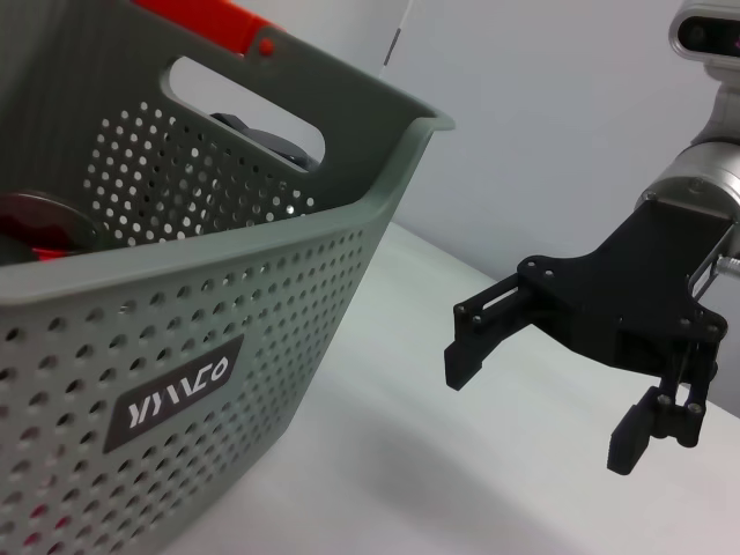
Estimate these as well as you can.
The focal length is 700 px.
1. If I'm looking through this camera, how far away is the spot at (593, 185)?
about 0.800 m
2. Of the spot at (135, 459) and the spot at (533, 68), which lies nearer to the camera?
the spot at (135, 459)
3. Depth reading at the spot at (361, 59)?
about 0.788 m
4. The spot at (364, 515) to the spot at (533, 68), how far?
about 0.585 m
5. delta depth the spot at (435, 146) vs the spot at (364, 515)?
about 0.482 m
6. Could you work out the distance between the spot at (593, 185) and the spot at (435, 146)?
about 0.187 m
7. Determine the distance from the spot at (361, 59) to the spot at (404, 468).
about 0.518 m
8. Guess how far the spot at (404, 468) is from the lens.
about 0.414 m
